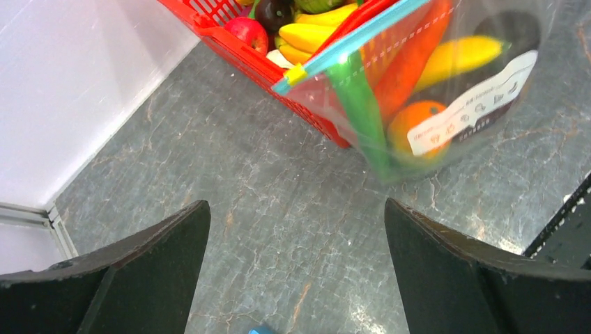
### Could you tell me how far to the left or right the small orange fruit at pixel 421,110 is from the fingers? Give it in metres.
right 0.114

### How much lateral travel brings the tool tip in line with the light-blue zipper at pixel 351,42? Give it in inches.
right 1.4

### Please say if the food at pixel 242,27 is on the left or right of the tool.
left

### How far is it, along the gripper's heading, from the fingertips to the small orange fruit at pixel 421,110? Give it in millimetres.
133

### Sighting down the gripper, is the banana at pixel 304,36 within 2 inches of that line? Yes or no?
No

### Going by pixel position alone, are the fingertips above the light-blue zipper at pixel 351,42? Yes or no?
No

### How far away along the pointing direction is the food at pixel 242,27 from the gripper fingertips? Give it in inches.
15.4

